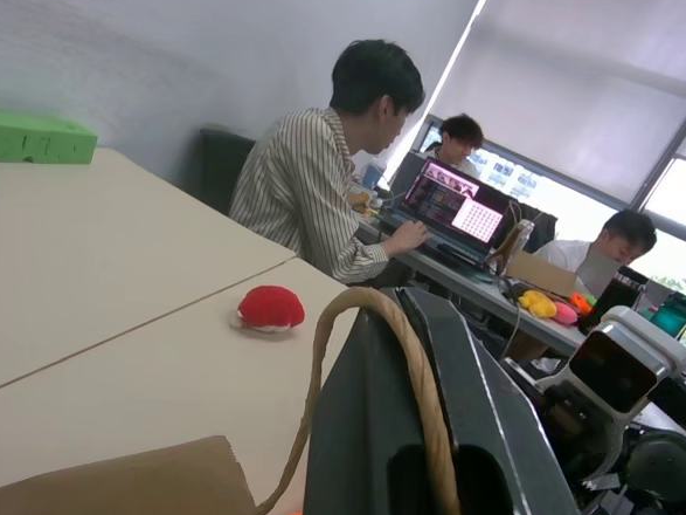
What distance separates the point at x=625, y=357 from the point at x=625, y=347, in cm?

I get 0.6 cm.

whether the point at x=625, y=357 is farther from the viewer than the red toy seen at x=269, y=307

no

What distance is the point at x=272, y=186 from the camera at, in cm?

I'd estimate 107.3 cm.

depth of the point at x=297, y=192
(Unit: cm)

Looks like 106.7 cm.

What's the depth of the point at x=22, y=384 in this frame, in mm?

Looks like 318 mm.

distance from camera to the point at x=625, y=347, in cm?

25.3 cm, roughly.

